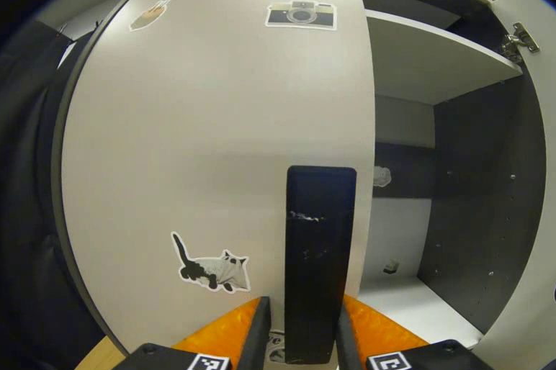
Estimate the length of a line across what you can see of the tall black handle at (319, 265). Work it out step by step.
Physical size ≈ 2.9 cm
Endpoints: (285, 264), (348, 266)
Size in the image = sqrt((348 - 285)^2 + (266 - 264)^2) = 63 px
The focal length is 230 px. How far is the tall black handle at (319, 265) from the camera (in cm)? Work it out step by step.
Depth = focal length * physical size / size in the image = 230 * 2.9 / 63 = 10.6 cm
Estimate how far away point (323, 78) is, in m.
0.12
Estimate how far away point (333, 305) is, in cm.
10.3
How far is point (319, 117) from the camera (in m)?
0.12
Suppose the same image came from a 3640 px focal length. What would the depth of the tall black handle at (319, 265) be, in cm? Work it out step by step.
Depth = focal length * physical size / size in the image = 3640 * 2.9 / 63 = 167.6 cm
